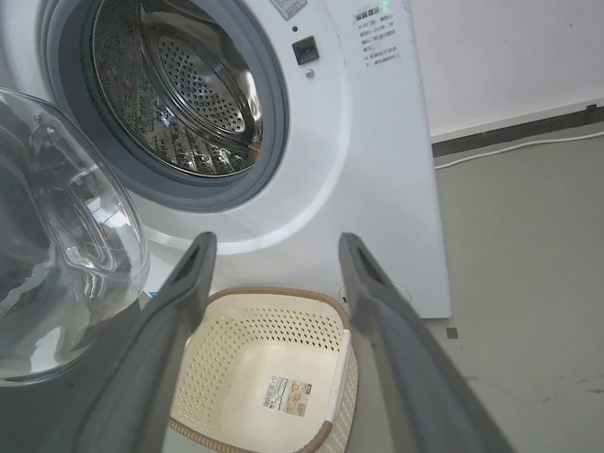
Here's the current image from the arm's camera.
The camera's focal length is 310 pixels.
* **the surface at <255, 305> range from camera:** 58 centimetres
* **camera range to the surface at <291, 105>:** 35 centimetres
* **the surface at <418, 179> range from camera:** 37 centimetres
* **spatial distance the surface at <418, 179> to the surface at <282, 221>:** 20 centimetres
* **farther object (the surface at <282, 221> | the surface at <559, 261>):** The surface at <559, 261>
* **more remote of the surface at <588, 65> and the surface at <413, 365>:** The surface at <588, 65>
